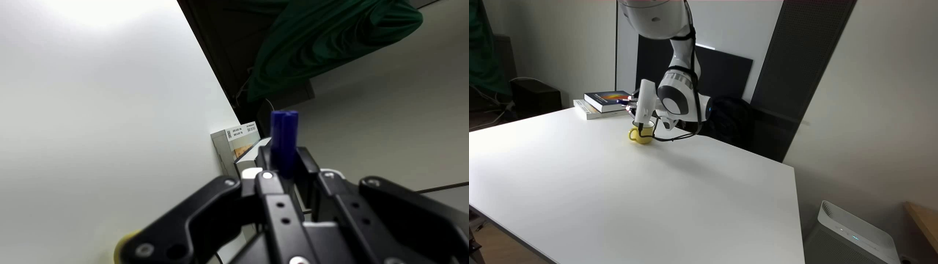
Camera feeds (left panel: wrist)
**Let me check the distance from pixel [113, 14] to the blue marker @ [284, 135]. [m] Tell me briefly.**
Somewhere around 0.35 m.

**Let me check the distance from pixel [452, 124] to pixel [444, 77]. [m] Tell me briefly.**
Somewhere around 0.53 m.

**Let me check the distance from pixel [390, 57] to pixel [85, 164]. [m] Tell me briefly.**
Somewhere around 3.08 m.

**Let me check the distance from pixel [283, 80] to pixel [61, 191]. [m] Tell me briefly.**
Somewhere around 2.13 m.

